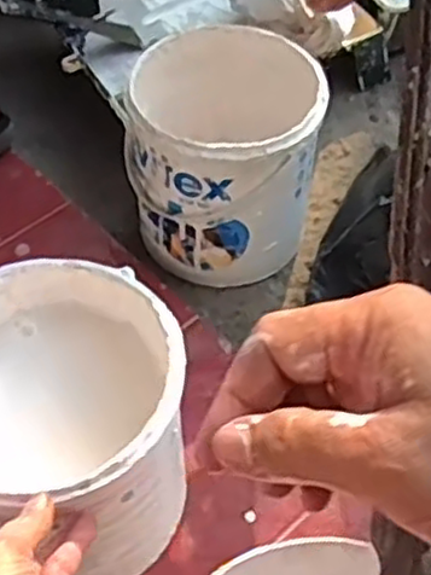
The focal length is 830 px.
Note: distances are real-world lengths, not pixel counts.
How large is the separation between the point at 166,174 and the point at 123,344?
200 millimetres

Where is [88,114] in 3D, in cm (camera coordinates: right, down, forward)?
(-14.8, -20.3, 96.4)

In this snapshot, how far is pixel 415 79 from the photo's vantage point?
30.6cm

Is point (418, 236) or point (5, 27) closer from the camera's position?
point (418, 236)

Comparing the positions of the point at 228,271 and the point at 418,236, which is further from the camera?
the point at 228,271

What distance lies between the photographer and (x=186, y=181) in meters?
0.732

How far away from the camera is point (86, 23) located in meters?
1.045

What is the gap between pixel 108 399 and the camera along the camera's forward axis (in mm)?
598

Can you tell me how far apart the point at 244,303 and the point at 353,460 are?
59.5 centimetres

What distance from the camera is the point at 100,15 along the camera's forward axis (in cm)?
105.6

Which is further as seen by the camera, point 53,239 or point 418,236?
point 53,239

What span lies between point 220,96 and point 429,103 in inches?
21.09

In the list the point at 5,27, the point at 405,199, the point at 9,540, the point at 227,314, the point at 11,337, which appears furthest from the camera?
the point at 5,27

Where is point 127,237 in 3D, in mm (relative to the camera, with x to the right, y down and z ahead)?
(-93, -53, 877)

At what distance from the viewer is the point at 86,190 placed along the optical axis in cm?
92.2

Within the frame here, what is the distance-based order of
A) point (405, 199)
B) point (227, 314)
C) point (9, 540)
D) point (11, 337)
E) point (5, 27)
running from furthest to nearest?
point (5, 27) > point (227, 314) > point (11, 337) > point (9, 540) > point (405, 199)

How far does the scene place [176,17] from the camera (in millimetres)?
1040

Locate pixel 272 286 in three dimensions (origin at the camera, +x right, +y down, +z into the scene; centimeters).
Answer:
(5.7, -0.1, 83.0)

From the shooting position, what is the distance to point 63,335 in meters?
0.601

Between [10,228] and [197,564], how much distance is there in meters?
0.393

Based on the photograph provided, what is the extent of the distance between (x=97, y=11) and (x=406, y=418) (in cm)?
93.7

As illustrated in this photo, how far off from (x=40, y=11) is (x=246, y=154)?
16.20 inches

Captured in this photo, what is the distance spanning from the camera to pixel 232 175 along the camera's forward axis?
70.9cm
